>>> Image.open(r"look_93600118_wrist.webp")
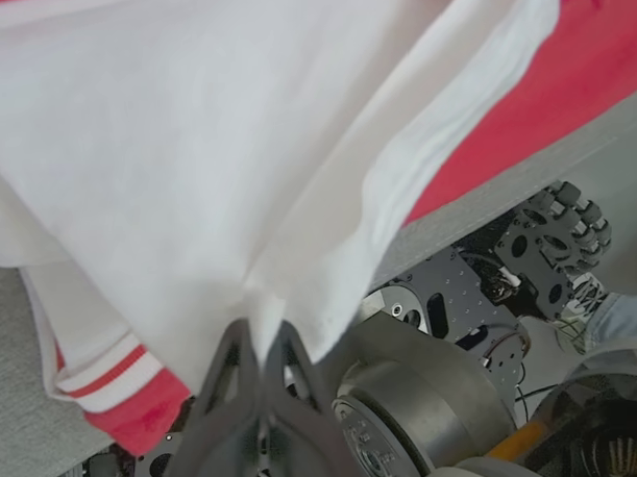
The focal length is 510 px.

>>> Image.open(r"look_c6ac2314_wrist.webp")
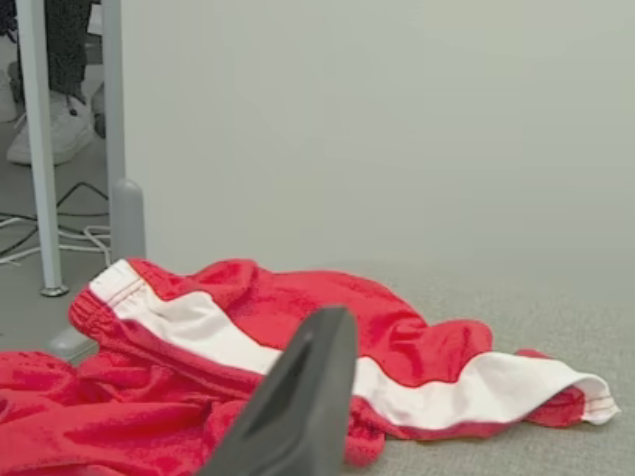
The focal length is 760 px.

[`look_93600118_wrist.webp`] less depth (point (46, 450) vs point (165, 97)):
point (165, 97)
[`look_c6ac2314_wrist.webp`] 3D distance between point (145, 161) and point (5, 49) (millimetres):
1374
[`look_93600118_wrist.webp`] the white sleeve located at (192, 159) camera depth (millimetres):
125
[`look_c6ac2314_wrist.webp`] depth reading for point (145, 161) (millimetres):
1082
